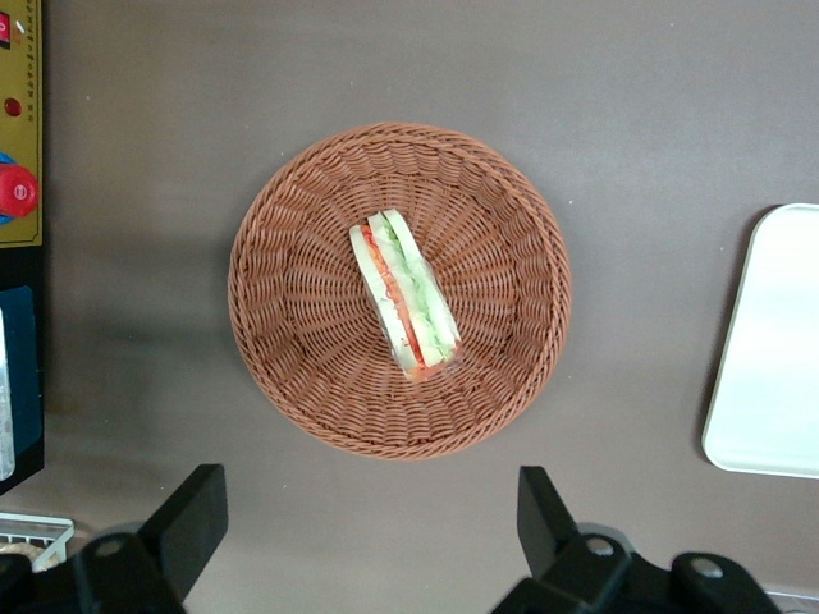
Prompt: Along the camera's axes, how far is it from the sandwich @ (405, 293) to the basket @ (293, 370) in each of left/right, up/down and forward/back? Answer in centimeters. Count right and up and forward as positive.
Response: (-10.7, -6.9, 8.7)

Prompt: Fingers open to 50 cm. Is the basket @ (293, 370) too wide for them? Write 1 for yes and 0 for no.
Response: 0

